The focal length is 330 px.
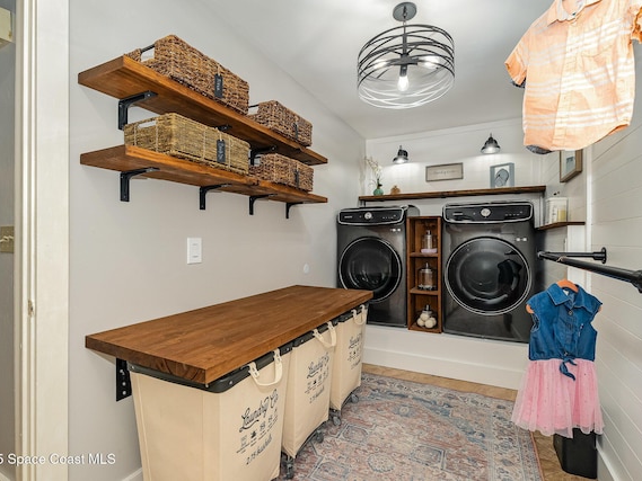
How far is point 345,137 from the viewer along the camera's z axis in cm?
353

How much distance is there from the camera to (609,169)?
1569 mm

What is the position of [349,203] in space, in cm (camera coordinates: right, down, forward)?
(31, -41, 364)

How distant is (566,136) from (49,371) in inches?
79.3

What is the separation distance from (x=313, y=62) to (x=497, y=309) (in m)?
2.44

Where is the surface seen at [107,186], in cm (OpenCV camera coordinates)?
(-88, -22, 135)

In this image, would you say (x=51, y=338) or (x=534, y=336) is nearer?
(x=51, y=338)

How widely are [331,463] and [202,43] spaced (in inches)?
92.3

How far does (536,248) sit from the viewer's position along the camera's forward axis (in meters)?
2.66

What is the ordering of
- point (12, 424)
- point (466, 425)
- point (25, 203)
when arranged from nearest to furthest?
1. point (25, 203)
2. point (12, 424)
3. point (466, 425)

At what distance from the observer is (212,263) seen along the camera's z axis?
184cm

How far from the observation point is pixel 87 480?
127cm

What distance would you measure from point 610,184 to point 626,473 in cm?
125

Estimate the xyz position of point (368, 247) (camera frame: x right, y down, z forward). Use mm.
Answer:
(460, 65, 3181)

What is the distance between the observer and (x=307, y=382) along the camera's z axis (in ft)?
5.42

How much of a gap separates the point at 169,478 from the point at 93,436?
0.37 metres

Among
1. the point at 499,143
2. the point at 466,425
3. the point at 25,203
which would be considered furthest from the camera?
the point at 499,143

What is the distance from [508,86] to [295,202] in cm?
198

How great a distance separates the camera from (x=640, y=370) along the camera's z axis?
49.8 inches

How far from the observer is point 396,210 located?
305cm

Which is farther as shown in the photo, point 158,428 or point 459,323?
point 459,323

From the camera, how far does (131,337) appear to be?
4.11ft

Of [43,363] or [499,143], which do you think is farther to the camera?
[499,143]
